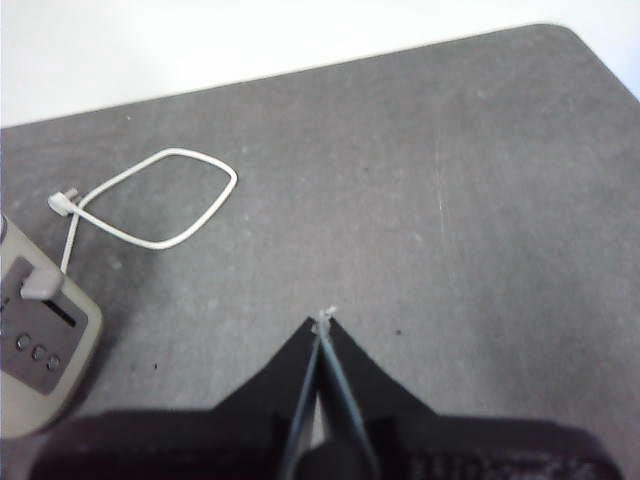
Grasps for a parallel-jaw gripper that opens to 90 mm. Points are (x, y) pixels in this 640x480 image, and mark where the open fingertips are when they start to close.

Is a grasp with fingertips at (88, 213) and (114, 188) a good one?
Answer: No

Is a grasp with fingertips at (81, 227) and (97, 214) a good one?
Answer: Yes

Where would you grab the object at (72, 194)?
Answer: [[89, 232], [107, 218]]

